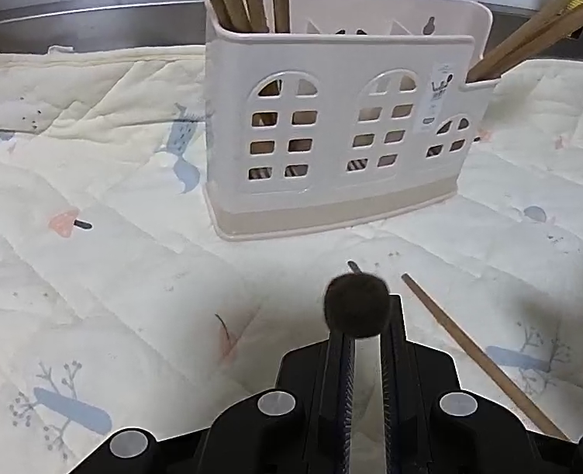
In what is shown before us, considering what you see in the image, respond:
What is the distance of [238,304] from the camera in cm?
28.0

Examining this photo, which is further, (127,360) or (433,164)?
(433,164)

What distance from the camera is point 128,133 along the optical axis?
1.153ft

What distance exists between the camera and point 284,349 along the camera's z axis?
0.856 ft

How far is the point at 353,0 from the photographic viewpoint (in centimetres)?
27.6

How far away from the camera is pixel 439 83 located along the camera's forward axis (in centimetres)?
26.5

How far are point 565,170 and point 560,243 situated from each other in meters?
0.114

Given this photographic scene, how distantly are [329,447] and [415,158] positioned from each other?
10.37 inches

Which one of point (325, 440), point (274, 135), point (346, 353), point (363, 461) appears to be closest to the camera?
point (325, 440)

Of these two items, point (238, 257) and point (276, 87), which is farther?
point (238, 257)

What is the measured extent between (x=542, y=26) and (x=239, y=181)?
0.222 metres

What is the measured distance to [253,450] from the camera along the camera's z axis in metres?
0.072

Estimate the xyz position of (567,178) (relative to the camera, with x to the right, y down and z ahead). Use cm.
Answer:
(26.1, -5.2, 39.8)

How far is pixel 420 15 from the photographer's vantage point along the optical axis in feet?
0.973

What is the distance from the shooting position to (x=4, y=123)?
314mm

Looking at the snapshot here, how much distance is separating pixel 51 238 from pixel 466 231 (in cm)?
29.5

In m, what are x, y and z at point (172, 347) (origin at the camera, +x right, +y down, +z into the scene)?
(-0.067, 0.062, 0.255)
